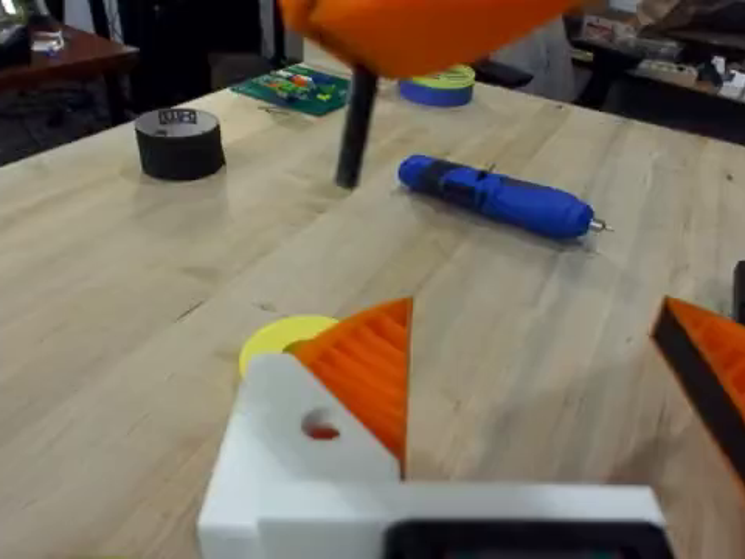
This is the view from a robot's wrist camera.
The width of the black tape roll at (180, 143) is 8 cm.
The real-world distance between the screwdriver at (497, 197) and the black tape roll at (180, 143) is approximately 32 cm.
